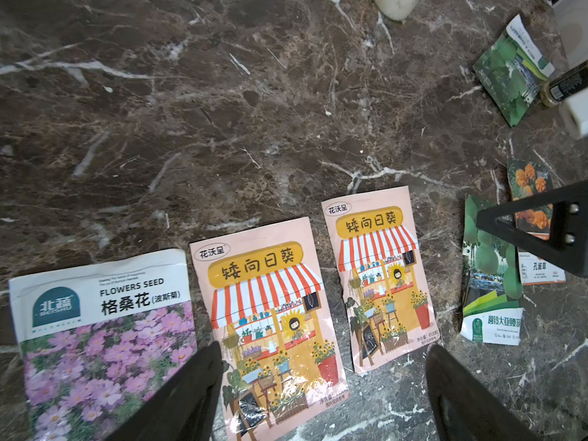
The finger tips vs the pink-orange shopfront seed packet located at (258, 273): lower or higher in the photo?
Lower.
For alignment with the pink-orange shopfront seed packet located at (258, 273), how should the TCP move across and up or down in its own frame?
Left by 2.3 inches and down by 2.3 inches.
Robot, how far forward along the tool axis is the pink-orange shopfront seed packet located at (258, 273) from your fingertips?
4.9 inches.
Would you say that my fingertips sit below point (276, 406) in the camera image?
No.
